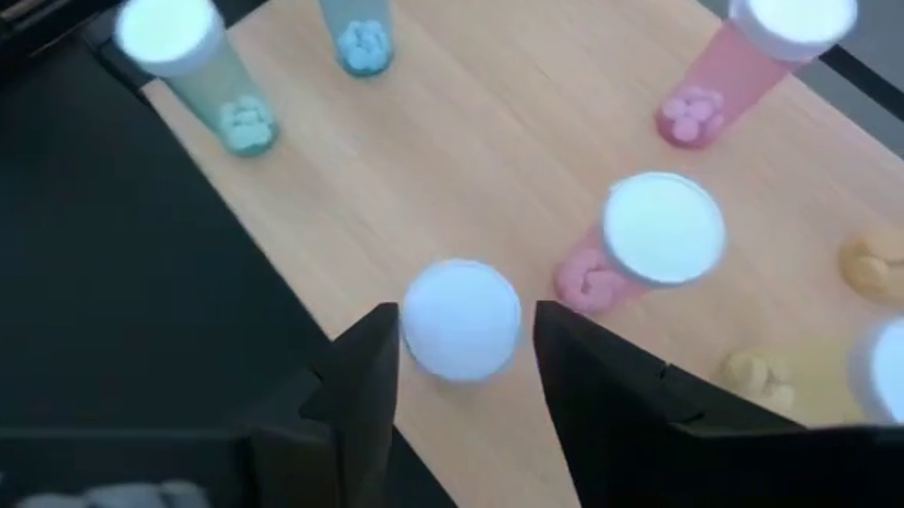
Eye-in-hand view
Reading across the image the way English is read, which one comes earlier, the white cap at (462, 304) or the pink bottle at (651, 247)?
The white cap.

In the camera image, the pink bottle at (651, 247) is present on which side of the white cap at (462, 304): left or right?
Right.

